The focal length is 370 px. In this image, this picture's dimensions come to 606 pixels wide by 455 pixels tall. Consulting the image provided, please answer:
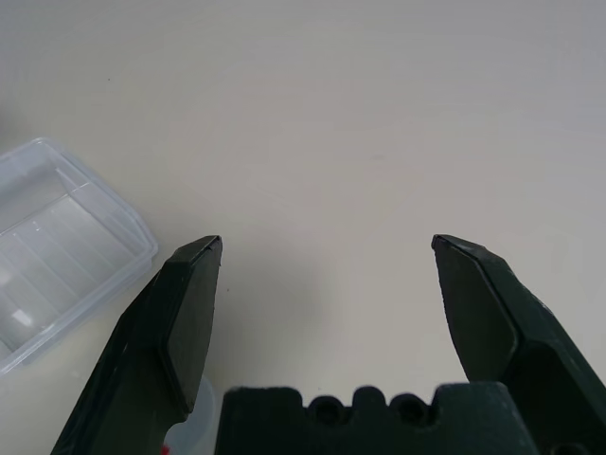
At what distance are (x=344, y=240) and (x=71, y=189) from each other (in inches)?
8.10

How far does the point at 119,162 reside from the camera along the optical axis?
29.4cm

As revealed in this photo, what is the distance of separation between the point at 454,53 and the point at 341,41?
0.458 feet

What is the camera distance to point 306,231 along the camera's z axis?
0.274 meters

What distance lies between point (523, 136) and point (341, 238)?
0.238m

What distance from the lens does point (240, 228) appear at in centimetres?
27.0

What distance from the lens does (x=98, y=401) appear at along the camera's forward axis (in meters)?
0.064

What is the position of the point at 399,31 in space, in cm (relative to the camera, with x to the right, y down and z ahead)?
(13.1, -24.9, 46.7)

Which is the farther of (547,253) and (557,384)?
(547,253)

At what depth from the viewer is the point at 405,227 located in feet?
0.937

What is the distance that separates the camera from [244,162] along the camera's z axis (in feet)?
1.013

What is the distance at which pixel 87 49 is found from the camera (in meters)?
0.382

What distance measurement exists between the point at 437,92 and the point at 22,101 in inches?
15.87

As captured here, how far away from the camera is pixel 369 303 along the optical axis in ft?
0.805

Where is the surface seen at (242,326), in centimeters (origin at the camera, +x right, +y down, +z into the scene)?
(-3.3, 6.1, 22.9)

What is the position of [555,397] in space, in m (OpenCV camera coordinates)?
(0.051, 0.033, 0.072)

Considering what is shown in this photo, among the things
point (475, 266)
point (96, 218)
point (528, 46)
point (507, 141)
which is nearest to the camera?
point (475, 266)

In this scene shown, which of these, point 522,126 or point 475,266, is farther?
point 522,126

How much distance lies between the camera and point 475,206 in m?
0.306

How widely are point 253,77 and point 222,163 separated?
5.02 inches

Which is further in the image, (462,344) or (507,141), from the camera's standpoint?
(507,141)

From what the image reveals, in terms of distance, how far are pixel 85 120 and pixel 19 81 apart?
0.289 feet

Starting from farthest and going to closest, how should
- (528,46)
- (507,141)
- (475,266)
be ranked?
(528,46) > (507,141) > (475,266)
